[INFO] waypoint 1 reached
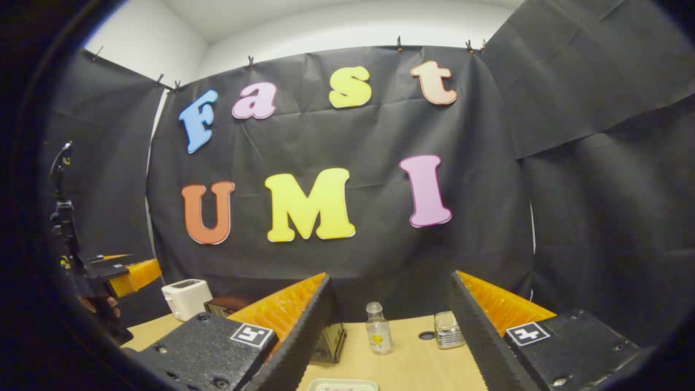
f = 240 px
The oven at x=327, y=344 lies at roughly 18 inches from the camera.
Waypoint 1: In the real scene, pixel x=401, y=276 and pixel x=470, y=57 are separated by 52 inches, point to point.
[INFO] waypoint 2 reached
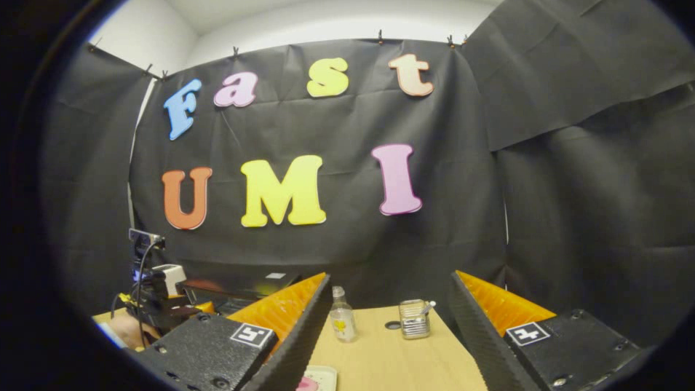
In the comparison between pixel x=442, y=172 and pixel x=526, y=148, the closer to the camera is pixel x=526, y=148.
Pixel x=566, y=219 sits 20 inches from the camera.
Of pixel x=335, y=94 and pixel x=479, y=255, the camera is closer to pixel x=479, y=255.
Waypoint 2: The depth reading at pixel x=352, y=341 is 20 inches.
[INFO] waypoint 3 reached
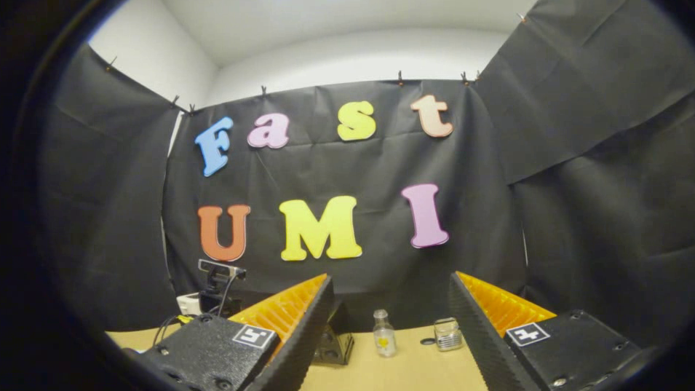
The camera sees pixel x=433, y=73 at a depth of 50 inches.
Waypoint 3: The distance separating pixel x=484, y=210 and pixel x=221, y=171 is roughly 52 inches.
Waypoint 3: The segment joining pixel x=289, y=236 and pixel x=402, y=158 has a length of 26 inches.
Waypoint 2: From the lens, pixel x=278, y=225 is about 36 inches away.
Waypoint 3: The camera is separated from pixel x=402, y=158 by 42 inches.
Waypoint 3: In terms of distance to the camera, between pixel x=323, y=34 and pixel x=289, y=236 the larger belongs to pixel x=323, y=34.
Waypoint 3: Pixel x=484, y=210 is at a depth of 37 inches.
